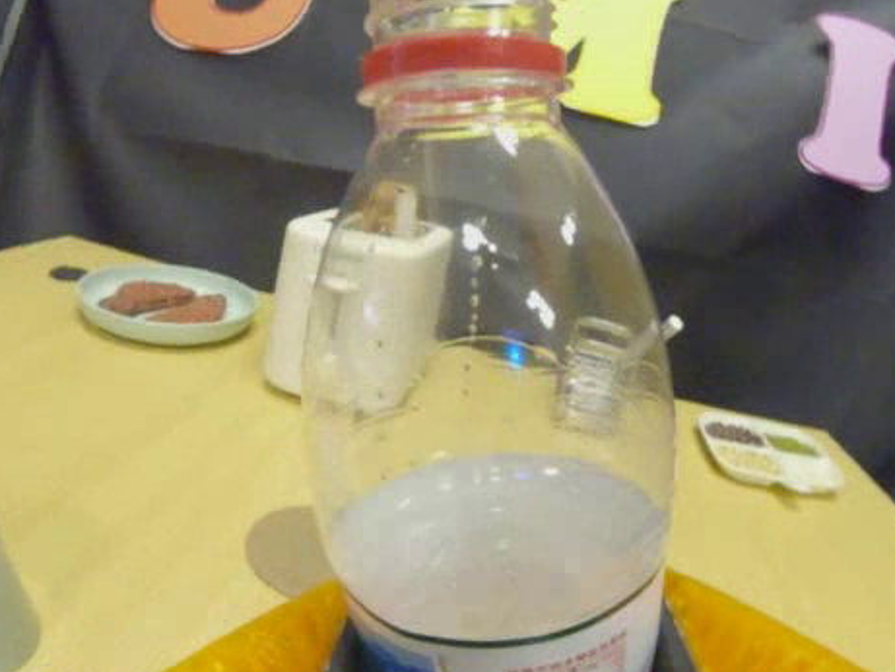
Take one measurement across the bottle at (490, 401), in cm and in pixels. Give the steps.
Physical span ≈ 5.8 cm
Edges: (306, 423), (668, 381)
Span in the image = √((668 − 306)² + (423 − 381)²) = 364 px
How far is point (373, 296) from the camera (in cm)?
9.0
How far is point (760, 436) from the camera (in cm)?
63.3
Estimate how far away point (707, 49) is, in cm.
77.3
